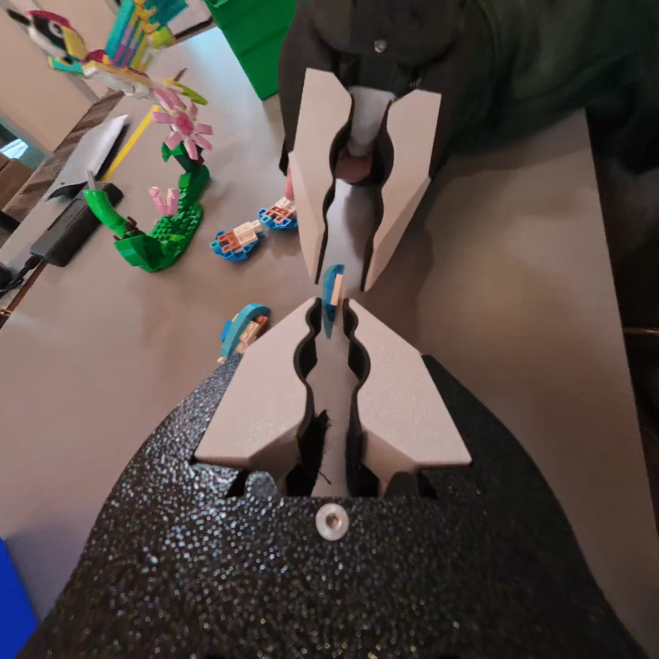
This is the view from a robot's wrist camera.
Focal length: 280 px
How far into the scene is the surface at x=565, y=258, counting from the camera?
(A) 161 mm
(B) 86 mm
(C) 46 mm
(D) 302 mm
(A)

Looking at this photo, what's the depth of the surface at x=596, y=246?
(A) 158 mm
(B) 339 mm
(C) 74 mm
(A)

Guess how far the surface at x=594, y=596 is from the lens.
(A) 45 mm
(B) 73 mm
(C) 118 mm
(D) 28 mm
(A)

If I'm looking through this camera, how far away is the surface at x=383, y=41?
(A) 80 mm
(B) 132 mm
(B)

